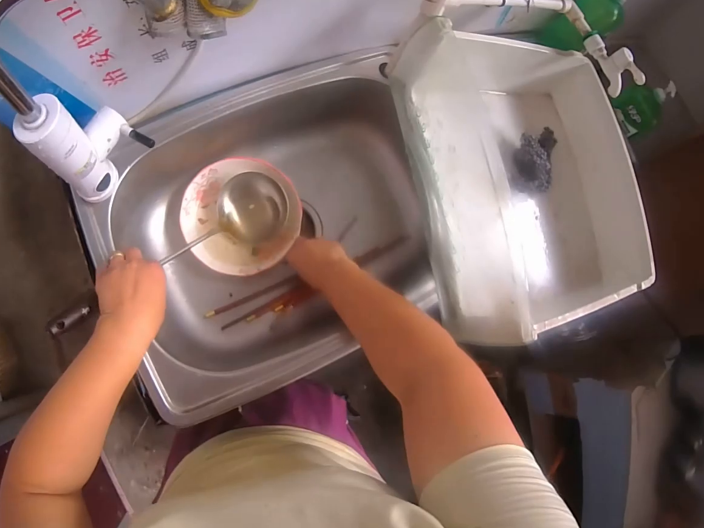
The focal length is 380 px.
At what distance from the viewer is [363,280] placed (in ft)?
1.377

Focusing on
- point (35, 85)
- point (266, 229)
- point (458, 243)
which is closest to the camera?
point (35, 85)

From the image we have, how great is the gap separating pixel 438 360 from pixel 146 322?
268 millimetres

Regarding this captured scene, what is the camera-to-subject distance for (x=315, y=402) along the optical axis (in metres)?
0.575

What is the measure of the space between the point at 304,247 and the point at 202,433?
32.7cm

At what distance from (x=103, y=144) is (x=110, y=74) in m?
0.090

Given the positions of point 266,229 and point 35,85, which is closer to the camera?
point 35,85

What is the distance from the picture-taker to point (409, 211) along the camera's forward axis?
0.646 meters

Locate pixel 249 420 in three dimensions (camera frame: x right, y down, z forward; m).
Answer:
(-0.146, 0.239, 0.519)

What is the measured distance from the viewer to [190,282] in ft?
1.789

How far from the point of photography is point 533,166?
51.2 centimetres

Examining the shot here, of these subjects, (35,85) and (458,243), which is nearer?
(35,85)

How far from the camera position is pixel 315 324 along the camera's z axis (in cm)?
58.5

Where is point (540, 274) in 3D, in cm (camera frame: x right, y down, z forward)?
(29.8, 1.9, 53.3)

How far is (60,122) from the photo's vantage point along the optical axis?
22.1 cm

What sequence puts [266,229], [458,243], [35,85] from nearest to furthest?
[35,85] < [458,243] < [266,229]

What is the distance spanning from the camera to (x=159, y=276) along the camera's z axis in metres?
0.348

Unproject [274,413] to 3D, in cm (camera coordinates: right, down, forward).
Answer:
(-10.8, 22.8, 52.9)

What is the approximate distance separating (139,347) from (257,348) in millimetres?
226

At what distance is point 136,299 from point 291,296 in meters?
0.308

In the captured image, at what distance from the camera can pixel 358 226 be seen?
0.651 metres

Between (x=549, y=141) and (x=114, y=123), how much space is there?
0.627 metres
